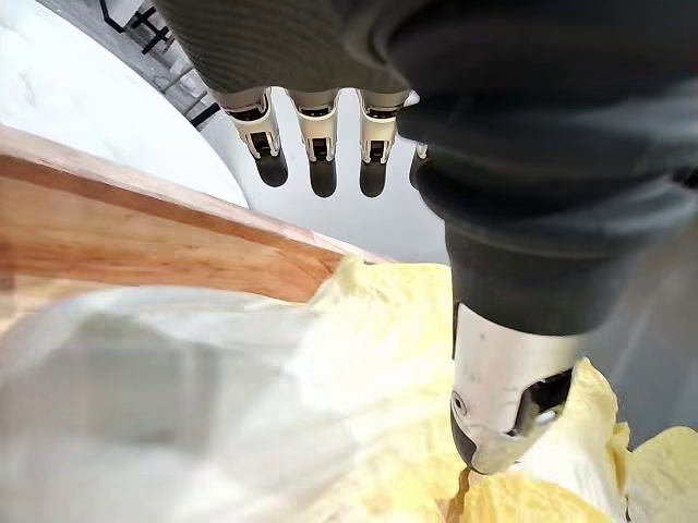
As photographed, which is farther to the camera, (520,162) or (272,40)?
(272,40)

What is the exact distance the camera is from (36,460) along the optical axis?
11.3 centimetres

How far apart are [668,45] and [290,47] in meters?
0.066

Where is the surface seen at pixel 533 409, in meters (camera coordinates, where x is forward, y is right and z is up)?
(0.078, 0.041, -0.032)

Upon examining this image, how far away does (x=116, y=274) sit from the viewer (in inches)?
5.87

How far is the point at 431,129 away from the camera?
0.057 meters

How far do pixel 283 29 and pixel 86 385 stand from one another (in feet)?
0.489

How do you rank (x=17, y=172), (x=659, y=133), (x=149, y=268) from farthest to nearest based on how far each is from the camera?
(x=149, y=268), (x=17, y=172), (x=659, y=133)

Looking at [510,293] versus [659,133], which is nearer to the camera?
[659,133]

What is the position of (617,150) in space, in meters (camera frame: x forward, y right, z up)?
(0.046, 0.036, 0.017)

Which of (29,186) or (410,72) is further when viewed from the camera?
(29,186)

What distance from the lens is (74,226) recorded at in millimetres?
125

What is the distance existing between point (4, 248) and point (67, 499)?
9.0 cm

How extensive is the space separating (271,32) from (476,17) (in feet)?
0.148

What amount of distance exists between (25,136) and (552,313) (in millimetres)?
160

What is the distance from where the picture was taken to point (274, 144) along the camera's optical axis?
0.149 metres

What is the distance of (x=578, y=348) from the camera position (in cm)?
7.2

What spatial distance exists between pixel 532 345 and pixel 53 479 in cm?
15.9

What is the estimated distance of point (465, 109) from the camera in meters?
0.053

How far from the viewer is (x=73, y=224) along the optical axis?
0.125 m

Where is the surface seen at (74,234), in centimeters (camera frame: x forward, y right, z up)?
(12.8, -11.0, 1.4)

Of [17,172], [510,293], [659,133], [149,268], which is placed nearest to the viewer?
[659,133]

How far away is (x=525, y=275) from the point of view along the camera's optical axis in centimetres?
6.3
